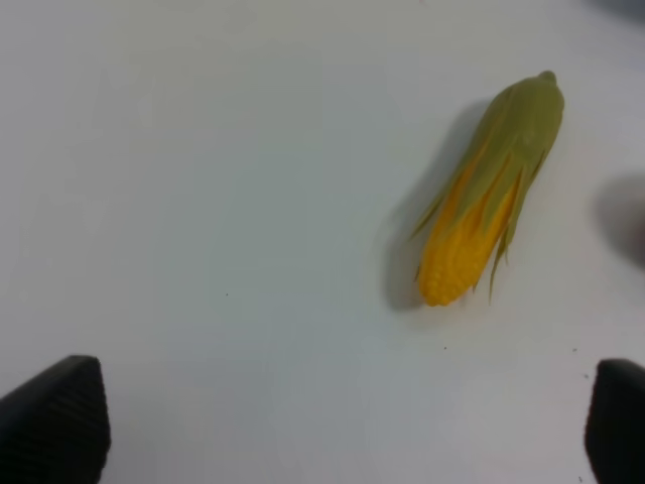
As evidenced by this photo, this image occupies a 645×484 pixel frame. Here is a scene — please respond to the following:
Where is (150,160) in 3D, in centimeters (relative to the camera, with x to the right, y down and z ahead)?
(-9.3, -4.2, 33.5)

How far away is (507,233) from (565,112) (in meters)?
0.128

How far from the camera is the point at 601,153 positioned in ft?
1.237

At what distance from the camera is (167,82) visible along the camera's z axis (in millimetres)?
354

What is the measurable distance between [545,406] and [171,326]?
0.193 m

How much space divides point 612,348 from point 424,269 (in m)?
0.122

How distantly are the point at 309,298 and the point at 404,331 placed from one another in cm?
5.1

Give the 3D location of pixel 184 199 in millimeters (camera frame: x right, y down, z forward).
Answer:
(-73, -21, 328)

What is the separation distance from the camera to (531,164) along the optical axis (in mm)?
297

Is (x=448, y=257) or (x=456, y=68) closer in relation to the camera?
(x=448, y=257)

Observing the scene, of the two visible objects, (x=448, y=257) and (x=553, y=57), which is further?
(x=553, y=57)

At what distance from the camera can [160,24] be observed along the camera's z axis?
1.212ft

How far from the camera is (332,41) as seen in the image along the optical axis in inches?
14.80

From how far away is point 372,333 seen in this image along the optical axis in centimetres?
31.2

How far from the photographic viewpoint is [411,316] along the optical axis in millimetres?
318

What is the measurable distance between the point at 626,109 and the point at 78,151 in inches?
13.00

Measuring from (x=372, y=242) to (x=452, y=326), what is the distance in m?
0.060

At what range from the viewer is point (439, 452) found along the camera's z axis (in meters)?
0.295

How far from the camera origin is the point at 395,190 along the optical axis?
34.2 centimetres

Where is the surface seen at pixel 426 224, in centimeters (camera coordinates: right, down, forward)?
(5.7, -0.7, 33.2)
